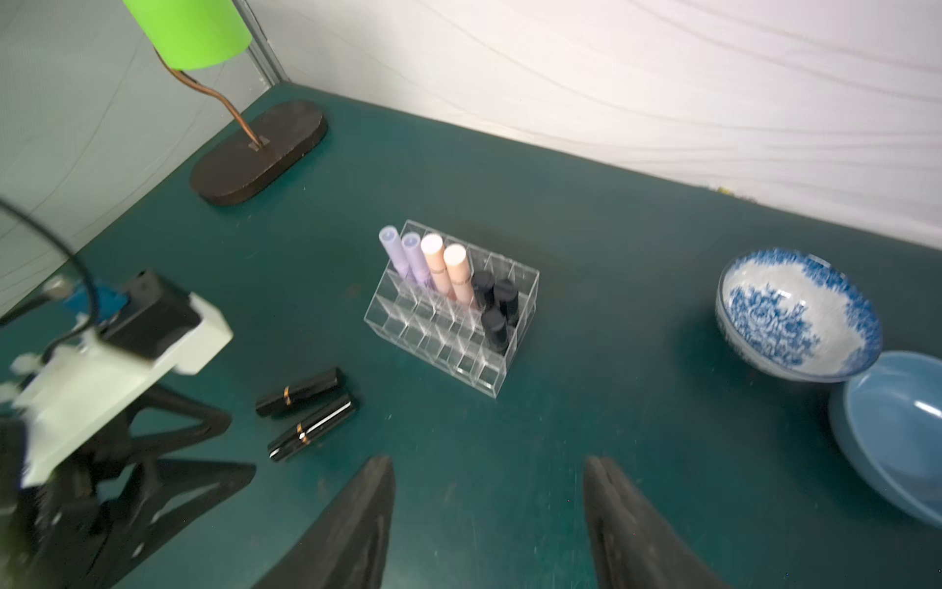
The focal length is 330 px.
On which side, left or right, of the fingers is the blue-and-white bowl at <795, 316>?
For the blue-and-white bowl at <795, 316>, it's right.

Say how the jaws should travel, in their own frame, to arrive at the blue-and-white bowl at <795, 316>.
It's 11.4 inches right, 2.9 inches down and 8.0 inches forward in the gripper's frame.

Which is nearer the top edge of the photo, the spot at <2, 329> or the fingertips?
The spot at <2, 329> is closer to the top edge than the fingertips.

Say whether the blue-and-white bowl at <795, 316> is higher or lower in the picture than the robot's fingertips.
The blue-and-white bowl at <795, 316> is higher in the picture.

